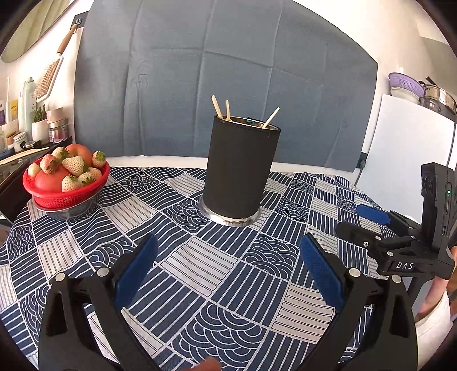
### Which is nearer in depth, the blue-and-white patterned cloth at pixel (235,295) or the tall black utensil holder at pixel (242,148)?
The blue-and-white patterned cloth

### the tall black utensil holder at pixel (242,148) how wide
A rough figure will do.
10 cm

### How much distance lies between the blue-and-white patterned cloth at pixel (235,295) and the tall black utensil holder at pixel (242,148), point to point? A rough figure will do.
19 cm

